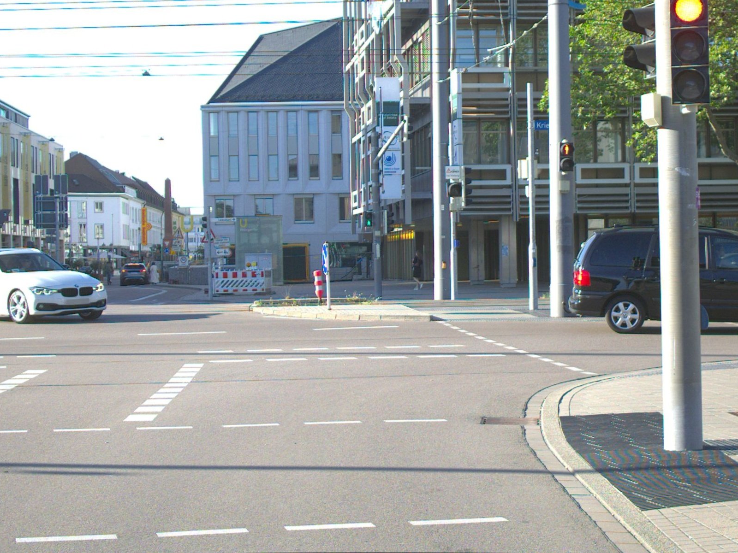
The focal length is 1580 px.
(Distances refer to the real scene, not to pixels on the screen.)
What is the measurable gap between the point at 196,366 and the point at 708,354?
7183 mm

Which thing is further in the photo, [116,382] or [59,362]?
[59,362]

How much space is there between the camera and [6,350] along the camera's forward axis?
75.4 ft

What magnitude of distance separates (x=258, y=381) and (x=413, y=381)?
1739 millimetres

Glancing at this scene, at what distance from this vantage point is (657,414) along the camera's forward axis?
14082 millimetres

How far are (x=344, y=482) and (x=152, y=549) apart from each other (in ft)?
7.93

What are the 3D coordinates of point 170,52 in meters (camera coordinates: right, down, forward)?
(-4.28, -4.79, 34.05)

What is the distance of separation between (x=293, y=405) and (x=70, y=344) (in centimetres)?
1019

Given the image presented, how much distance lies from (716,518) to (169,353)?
46.9ft

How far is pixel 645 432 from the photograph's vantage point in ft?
41.8

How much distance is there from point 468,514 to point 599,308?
16922mm

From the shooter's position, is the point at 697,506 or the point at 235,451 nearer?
the point at 697,506

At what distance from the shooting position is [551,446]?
1209 centimetres

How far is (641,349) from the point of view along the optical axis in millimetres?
22734

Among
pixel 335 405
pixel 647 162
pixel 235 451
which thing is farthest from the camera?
pixel 647 162

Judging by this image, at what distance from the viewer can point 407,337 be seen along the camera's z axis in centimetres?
2487

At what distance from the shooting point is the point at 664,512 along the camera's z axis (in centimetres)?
903

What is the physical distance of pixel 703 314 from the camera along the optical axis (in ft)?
82.7

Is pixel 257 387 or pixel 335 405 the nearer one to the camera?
pixel 335 405

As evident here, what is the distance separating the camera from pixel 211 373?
62.5ft

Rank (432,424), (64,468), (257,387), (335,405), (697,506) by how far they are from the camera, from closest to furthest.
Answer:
(697,506), (64,468), (432,424), (335,405), (257,387)

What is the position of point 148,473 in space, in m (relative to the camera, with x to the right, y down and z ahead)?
(-1.47, 1.31, 10.55)

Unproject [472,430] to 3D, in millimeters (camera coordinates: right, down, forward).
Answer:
(854, 1266, 13120)
